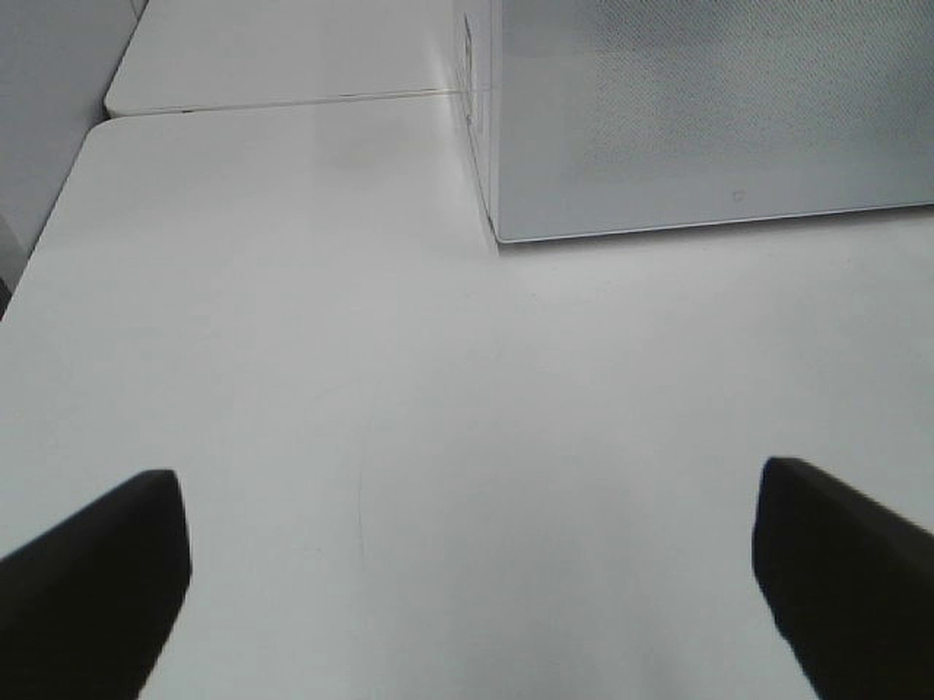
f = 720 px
What depth would a depth sensor at the camera report for the microwave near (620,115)? Give it in m. Just the number.
=> 0.471
Q: lateral offset of the microwave from the end effector's fingertips. Give it in m.
=> right 0.108
